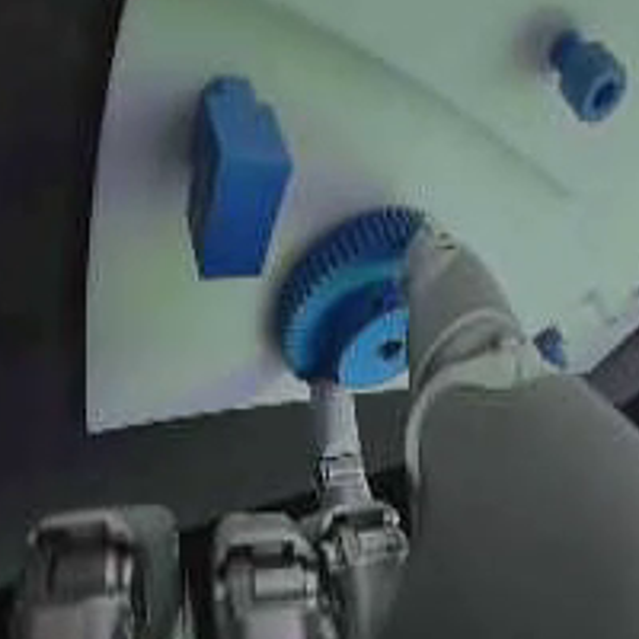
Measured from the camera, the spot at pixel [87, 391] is 12.4 cm away.
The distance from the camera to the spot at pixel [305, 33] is 8.1 cm.
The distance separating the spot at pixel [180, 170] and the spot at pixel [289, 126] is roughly 2.4 cm.
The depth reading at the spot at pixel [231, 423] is 17.8 cm.
